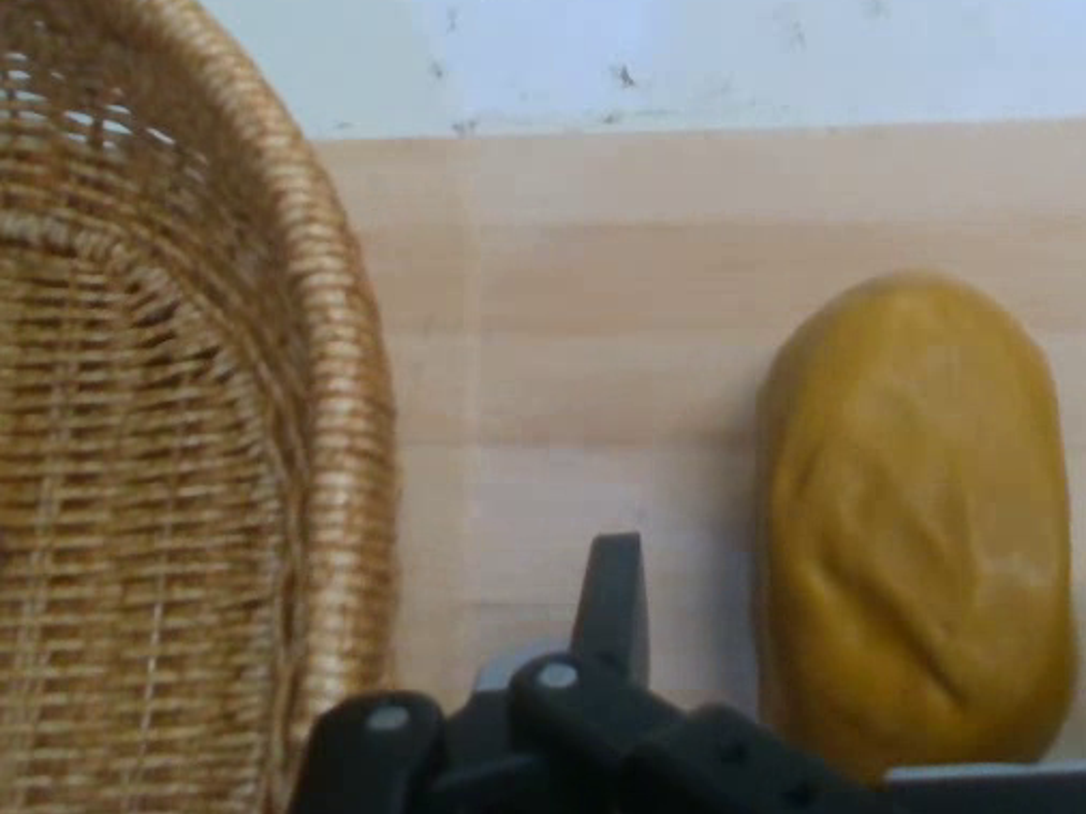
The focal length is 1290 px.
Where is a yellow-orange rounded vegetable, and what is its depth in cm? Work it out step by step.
Pixel: (917, 514)
Edge pixels: (759, 534), (1068, 515)
Size in pixels = √((1068 − 759)² + (534 − 515)²) = 310 px
Real size ≈ 4.8 cm
Depth = focal length × real size / size in pixels = 1290 × 4.8 / 310 = 20.0 cm
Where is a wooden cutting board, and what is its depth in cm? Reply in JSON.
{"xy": [602, 327], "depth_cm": 27.9}
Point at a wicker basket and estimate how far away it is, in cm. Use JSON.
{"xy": [194, 540], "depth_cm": 25.8}
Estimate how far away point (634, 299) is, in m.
0.281
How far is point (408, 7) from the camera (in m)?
0.316
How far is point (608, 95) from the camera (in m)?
0.301
